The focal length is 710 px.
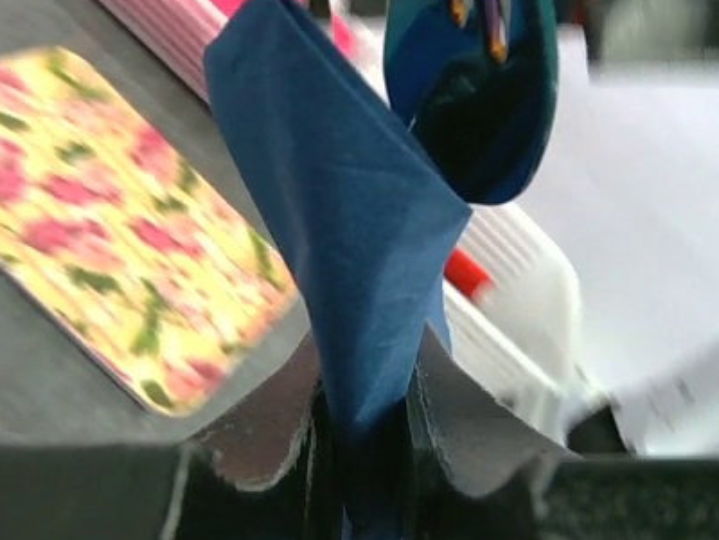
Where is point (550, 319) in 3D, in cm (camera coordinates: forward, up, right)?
(78.7, -5.5, 21.4)

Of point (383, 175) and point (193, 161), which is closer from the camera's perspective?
point (383, 175)

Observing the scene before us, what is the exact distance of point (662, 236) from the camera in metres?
0.835

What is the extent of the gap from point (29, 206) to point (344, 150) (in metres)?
0.486

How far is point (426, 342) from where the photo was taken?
118mm

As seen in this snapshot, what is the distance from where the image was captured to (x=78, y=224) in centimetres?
52.4

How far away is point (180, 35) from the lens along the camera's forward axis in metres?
0.675

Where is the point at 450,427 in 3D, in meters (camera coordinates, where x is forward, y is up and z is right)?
(0.085, -0.019, 0.011)

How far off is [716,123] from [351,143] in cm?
80.1

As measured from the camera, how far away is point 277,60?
7.7cm

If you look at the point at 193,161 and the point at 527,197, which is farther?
the point at 527,197

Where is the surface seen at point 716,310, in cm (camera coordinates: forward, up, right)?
(85.1, -4.9, 43.8)

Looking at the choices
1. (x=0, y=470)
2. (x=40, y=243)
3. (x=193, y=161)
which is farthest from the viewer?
(x=193, y=161)

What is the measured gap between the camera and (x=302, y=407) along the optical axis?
0.305ft

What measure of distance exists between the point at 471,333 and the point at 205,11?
0.381 metres

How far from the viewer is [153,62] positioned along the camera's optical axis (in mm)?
712

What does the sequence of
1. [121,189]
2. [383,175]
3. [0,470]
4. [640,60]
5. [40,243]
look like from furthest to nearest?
1. [121,189]
2. [40,243]
3. [640,60]
4. [383,175]
5. [0,470]

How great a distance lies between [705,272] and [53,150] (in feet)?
2.368

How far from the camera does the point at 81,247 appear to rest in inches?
20.26

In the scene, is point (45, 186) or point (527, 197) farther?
point (527, 197)

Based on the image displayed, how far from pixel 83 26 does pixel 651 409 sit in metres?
0.623

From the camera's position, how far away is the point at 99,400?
46.1cm

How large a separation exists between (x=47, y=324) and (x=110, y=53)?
32.4 cm
